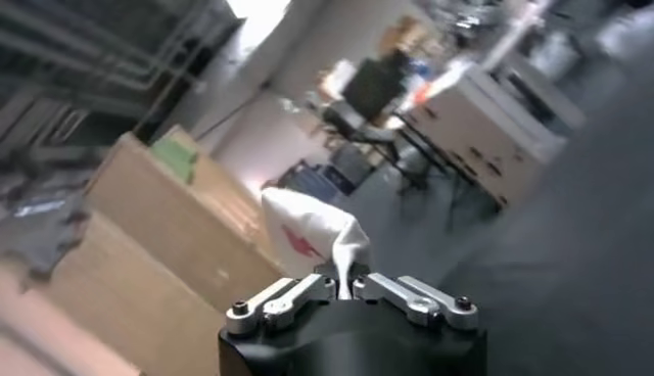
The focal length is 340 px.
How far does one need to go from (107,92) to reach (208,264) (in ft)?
10.986

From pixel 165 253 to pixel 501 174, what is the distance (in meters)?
1.976

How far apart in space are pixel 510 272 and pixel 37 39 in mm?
4204

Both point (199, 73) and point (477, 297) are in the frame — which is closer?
point (477, 297)

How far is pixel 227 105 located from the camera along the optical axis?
5.623 meters

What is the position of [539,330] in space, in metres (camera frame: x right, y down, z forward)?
(0.235, 0.157, 0.370)

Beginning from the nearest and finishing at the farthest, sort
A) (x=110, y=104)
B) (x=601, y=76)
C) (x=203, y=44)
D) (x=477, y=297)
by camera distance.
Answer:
1. (x=477, y=297)
2. (x=601, y=76)
3. (x=110, y=104)
4. (x=203, y=44)

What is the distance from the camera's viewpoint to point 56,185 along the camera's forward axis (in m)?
3.917

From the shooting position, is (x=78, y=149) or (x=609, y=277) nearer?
(x=609, y=277)

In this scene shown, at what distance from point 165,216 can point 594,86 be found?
2671 millimetres

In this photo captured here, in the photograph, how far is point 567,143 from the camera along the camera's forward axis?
525 millimetres

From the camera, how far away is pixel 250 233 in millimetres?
2194

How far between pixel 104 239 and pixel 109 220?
0.121m

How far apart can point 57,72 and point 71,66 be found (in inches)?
5.30

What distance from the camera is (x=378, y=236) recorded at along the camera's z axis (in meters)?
3.664

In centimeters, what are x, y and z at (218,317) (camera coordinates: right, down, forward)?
(-70.4, 82.0, 213.9)

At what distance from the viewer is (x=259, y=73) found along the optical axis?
5.511 metres

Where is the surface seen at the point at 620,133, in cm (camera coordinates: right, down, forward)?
(39.5, -7.5, 44.8)

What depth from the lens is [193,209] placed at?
202.6 centimetres

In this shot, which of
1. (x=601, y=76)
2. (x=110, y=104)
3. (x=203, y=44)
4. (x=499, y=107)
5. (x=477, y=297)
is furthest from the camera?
(x=203, y=44)

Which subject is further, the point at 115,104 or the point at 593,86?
the point at 115,104

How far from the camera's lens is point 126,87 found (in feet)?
14.387

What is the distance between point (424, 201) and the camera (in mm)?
3158
